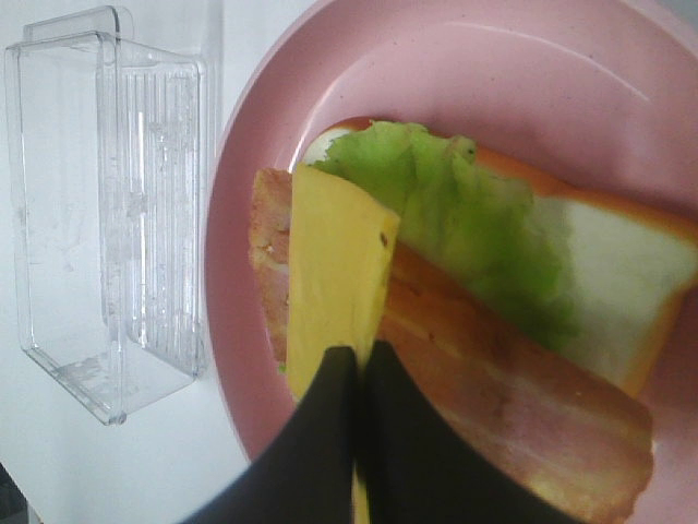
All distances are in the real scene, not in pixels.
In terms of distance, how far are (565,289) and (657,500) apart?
64mm

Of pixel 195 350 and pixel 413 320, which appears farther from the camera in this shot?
pixel 195 350

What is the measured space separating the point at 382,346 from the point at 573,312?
50 mm

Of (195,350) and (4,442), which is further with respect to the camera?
(4,442)

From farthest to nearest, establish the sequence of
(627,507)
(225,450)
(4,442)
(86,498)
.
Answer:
(4,442) > (86,498) > (225,450) > (627,507)

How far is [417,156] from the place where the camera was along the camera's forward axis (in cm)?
15.5

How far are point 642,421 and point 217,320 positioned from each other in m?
0.166

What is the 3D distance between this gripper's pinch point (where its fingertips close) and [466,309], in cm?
4.2

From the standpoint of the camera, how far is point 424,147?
6.01 inches

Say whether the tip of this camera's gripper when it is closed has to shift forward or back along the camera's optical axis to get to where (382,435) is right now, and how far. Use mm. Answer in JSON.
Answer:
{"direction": "back", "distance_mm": 38}

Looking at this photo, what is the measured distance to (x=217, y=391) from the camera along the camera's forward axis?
0.960ft

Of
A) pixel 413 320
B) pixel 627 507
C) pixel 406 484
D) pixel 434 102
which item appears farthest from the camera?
pixel 434 102

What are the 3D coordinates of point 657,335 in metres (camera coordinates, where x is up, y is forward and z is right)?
(-0.021, 0.125, 0.070)

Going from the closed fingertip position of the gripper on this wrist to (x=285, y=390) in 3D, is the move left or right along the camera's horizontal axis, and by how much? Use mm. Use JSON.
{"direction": "left", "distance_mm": 28}

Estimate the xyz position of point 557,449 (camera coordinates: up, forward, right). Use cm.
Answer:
(-4.7, 12.5, 4.8)

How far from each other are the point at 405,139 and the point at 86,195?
283mm

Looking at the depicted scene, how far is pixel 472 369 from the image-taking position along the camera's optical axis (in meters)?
0.143

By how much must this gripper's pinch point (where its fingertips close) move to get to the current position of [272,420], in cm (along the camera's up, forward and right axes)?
(-4.4, 10.9, -3.2)

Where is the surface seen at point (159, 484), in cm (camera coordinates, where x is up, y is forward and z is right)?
(-15.4, 35.0, -12.0)

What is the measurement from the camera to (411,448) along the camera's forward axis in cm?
7.7

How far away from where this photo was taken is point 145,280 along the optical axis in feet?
1.086

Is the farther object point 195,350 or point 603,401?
point 195,350

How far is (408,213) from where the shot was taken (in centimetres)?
16.0

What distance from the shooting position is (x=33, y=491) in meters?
0.533

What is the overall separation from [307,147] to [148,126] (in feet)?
0.486

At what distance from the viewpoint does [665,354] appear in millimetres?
138

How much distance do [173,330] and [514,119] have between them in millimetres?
231
